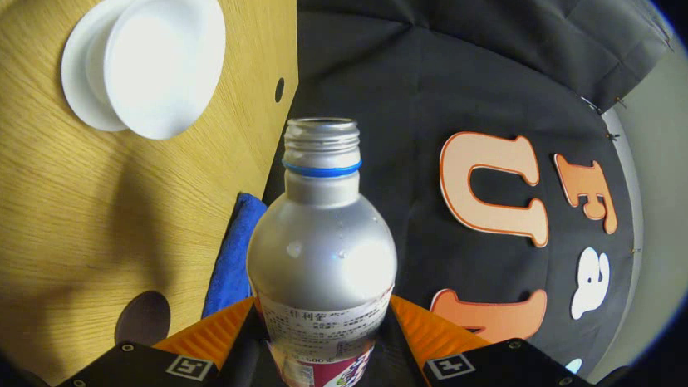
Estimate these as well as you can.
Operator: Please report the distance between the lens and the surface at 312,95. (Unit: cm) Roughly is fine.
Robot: 63 cm.
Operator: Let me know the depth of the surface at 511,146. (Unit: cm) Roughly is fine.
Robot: 60 cm.
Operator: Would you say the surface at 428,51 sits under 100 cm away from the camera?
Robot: Yes.
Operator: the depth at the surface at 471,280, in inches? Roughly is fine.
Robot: 19 in.
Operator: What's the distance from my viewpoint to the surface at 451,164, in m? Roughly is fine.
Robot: 0.58 m.
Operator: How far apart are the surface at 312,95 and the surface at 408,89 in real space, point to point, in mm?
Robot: 251 mm.
